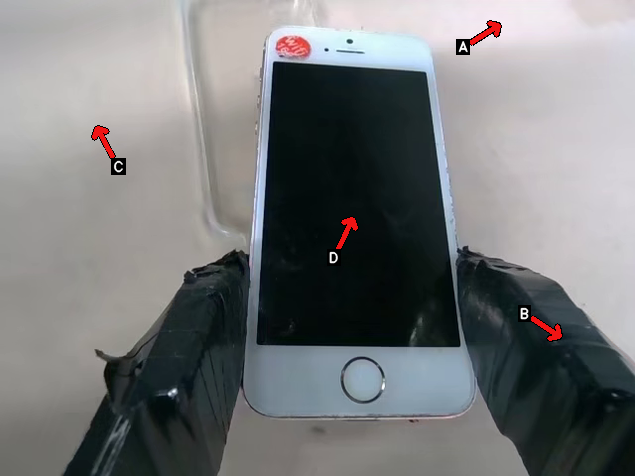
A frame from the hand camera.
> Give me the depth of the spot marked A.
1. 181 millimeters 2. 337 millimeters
1
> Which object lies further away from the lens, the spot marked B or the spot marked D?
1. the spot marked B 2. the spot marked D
2
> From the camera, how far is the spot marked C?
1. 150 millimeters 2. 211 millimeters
1
